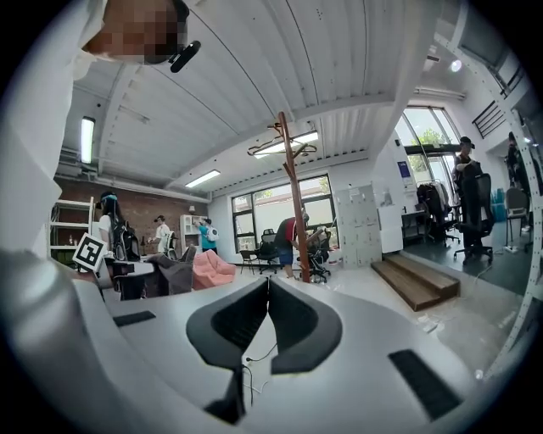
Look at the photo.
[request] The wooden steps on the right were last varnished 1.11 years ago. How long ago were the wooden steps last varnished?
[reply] 1.11 years ago
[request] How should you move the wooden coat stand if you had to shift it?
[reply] Grip its upright pole low down and keep it vertical so it doesn't tip over.
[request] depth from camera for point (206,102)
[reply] 1.34 m
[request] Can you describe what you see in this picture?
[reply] A fisheye view past a dark two-fingered gripper shows a bright room with a white ribbed ceiling, a wooden coat stand, chairs, large windows and several people.
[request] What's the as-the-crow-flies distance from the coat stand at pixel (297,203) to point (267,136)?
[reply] 2.30 m
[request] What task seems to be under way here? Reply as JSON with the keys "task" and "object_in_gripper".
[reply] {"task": "unclear; the gripper is being held or moved in a room with people nearby", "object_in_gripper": null}
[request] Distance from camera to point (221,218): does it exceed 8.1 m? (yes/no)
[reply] no
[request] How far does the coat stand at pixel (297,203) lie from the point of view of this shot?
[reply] 0.55 m
